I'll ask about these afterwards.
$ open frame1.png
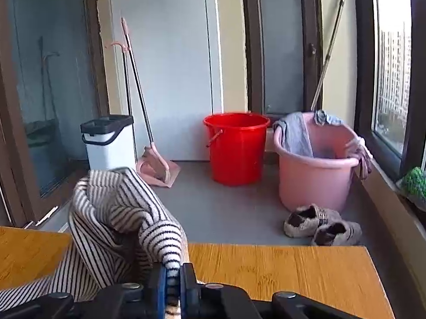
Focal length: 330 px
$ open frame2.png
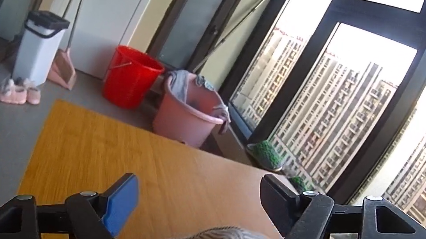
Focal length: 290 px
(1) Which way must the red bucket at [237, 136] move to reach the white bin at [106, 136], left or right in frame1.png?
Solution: Left.
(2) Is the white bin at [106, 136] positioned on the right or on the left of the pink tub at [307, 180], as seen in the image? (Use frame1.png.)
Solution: Left.
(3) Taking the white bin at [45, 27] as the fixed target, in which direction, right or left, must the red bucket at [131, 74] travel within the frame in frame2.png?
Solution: Left.
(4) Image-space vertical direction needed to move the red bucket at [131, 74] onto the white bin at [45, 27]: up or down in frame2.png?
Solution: Up.
